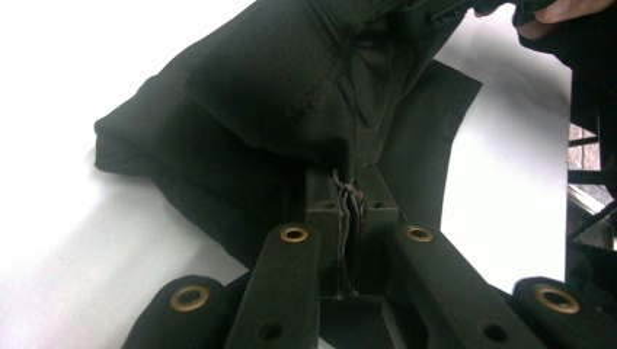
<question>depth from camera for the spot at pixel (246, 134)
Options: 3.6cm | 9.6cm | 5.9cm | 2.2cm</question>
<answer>9.6cm</answer>
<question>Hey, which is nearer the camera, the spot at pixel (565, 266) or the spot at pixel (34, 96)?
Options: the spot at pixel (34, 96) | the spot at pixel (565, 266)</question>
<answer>the spot at pixel (34, 96)</answer>
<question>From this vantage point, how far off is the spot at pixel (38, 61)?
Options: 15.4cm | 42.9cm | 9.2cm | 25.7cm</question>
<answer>15.4cm</answer>
